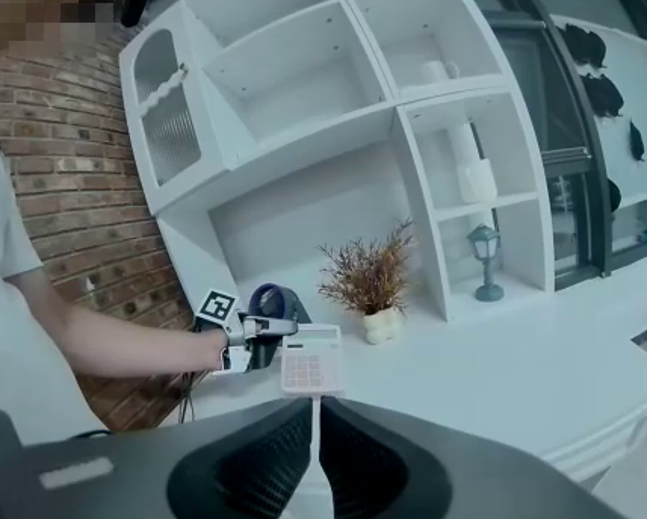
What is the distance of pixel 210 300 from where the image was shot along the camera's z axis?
1.274 feet

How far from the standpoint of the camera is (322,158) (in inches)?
27.48

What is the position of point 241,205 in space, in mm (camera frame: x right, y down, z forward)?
(-312, -212, 844)

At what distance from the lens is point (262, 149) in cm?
50.9

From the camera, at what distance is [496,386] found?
27.3 cm

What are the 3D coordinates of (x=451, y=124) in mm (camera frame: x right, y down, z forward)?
(371, -403, 587)

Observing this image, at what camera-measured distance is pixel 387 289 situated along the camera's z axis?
0.48 meters

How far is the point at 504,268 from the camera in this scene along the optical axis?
63.0cm

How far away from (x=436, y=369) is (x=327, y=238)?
57.3cm

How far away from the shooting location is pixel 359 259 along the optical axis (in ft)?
1.74

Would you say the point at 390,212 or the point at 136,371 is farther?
the point at 390,212

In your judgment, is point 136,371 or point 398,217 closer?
point 136,371

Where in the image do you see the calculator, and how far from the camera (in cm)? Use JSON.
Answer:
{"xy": [310, 365], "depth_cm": 38.8}

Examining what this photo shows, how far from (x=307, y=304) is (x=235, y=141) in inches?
23.94

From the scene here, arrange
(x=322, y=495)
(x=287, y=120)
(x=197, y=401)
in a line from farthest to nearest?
1. (x=287, y=120)
2. (x=197, y=401)
3. (x=322, y=495)

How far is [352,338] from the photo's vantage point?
1.900 feet

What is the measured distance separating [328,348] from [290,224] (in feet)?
1.73

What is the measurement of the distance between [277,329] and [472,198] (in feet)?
1.72
